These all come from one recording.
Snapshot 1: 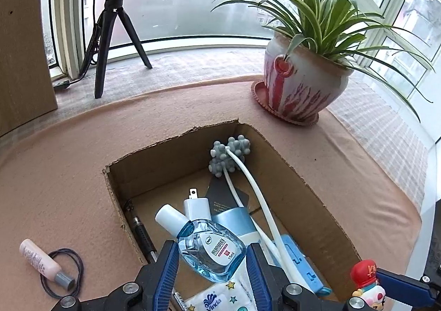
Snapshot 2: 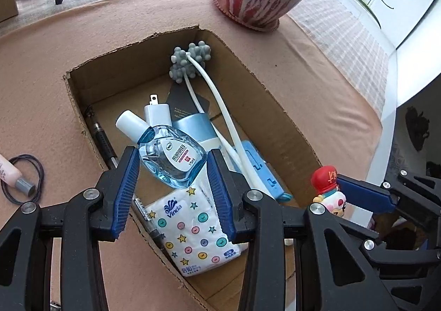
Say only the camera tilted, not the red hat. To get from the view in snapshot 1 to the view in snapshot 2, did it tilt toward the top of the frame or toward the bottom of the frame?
toward the bottom of the frame

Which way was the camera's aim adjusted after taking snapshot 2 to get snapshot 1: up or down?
up

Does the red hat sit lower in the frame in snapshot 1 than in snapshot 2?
yes

